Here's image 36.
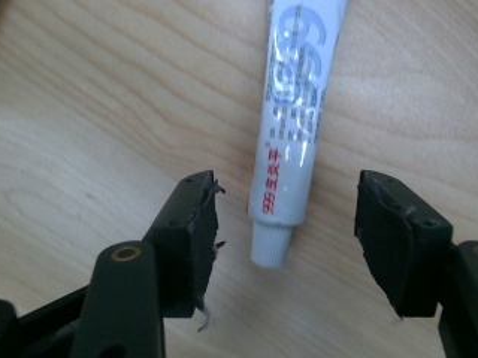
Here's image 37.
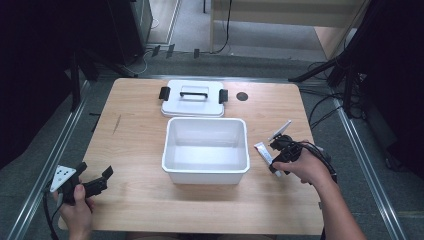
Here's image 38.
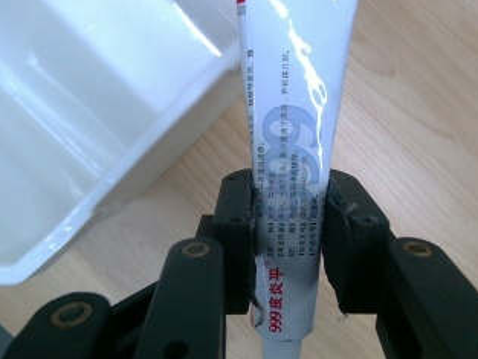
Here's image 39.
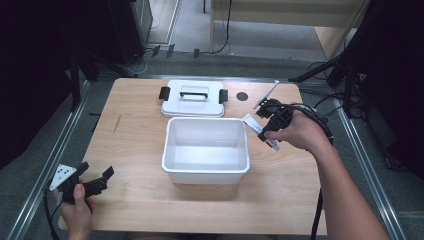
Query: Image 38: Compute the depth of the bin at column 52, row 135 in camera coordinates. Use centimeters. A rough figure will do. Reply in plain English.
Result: The distance between the lens and the bin at column 52, row 135 is 25 cm.
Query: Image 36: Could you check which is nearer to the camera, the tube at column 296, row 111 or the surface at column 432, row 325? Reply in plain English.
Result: Depth-wise, of the tube at column 296, row 111 and the surface at column 432, row 325, the nearer is the tube at column 296, row 111.
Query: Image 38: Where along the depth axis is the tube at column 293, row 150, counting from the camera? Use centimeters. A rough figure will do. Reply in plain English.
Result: The camera is separated from the tube at column 293, row 150 by 8 cm.
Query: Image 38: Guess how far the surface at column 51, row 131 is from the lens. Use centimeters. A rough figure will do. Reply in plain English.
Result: From where the picture was taken, the surface at column 51, row 131 is about 25 cm away.
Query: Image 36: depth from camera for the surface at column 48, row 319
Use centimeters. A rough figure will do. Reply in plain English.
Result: The image puts the surface at column 48, row 319 at a depth of 6 cm.
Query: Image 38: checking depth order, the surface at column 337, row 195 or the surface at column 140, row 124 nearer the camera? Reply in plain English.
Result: Looking at the surface at column 337, row 195 and the surface at column 140, row 124, the camera sits closer to the surface at column 337, row 195.
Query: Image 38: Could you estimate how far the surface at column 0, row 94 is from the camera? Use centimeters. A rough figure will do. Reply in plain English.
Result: The surface at column 0, row 94 has a depth from the camera of 25 cm.
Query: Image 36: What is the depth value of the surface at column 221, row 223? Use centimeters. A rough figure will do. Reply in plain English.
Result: The image puts the surface at column 221, row 223 at a depth of 13 cm.
